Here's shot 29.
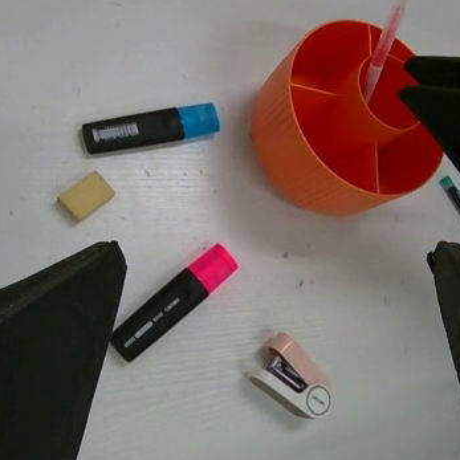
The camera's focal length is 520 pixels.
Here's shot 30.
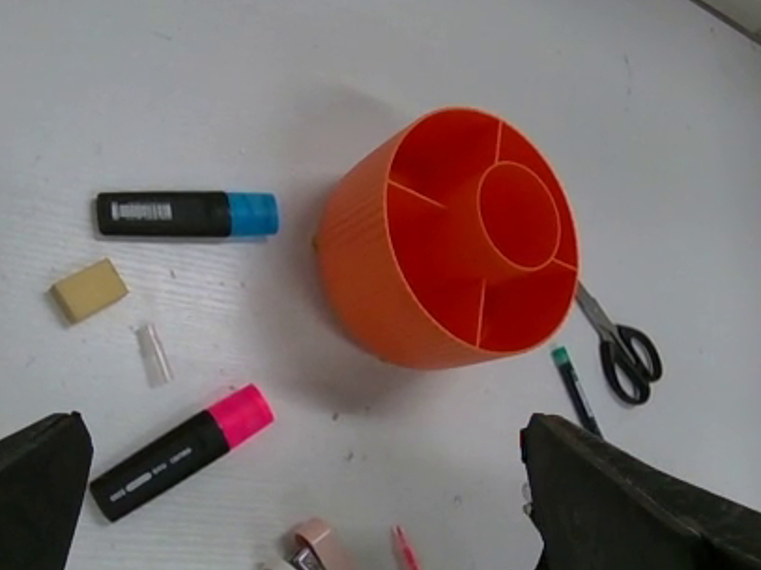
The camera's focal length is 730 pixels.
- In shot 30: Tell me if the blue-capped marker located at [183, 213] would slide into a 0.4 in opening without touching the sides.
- no
